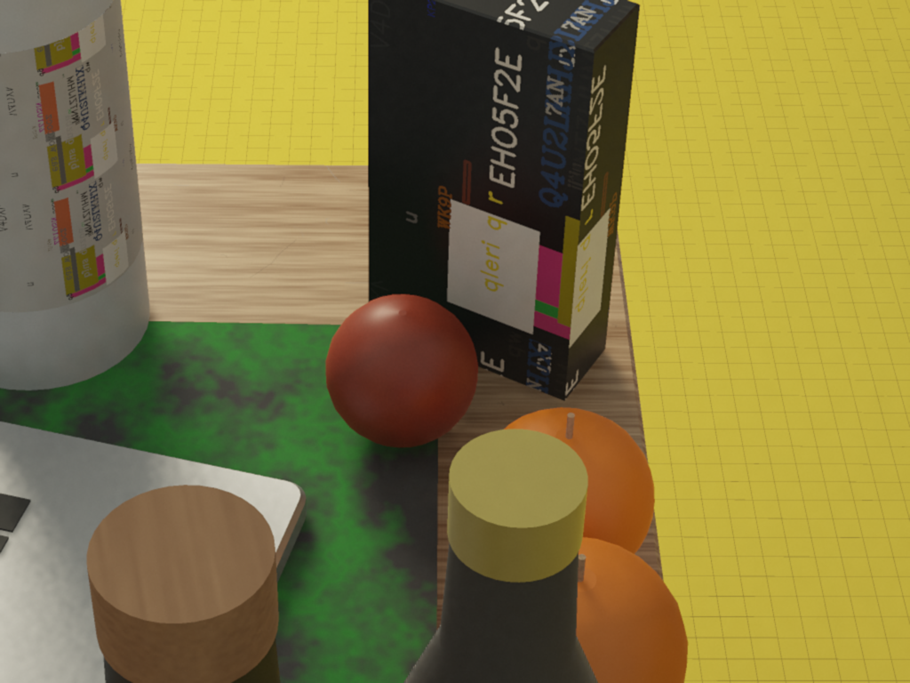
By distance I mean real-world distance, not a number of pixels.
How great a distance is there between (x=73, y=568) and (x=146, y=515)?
1.276 feet

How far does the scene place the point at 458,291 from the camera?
792mm

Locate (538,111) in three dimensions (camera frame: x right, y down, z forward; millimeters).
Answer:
(29, -81, 719)

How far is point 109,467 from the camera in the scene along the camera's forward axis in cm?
74.4

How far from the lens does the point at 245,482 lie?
0.740 m

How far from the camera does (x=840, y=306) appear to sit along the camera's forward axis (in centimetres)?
205.8

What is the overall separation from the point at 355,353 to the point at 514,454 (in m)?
0.302

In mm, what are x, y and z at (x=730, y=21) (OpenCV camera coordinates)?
(334, -386, 2454)

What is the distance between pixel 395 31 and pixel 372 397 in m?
0.132

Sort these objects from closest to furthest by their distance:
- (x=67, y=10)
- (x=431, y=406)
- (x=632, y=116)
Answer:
(x=67, y=10)
(x=431, y=406)
(x=632, y=116)

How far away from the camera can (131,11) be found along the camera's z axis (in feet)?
7.992

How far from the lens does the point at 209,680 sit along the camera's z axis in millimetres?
324

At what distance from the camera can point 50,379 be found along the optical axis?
79.0 cm

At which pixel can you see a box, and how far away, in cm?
[501,171], 74.4 cm

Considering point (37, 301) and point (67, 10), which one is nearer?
point (67, 10)

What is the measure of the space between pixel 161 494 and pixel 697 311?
1.738 metres

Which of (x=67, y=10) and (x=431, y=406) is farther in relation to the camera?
(x=431, y=406)

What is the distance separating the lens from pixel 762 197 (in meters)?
2.191
